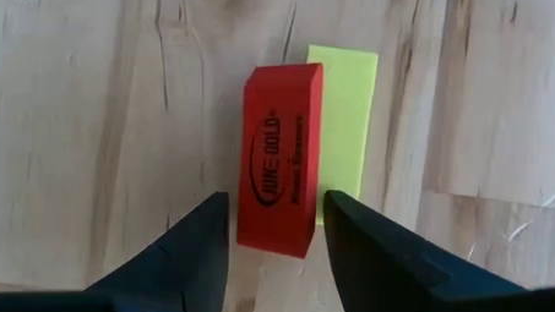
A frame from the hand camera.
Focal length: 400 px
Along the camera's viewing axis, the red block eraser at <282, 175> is 97 millimeters out.
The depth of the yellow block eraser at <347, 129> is 108 millimeters.
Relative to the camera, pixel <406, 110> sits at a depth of 113 millimeters.
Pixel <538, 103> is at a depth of 119 millimeters.
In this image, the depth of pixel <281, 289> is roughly 109 millimeters.
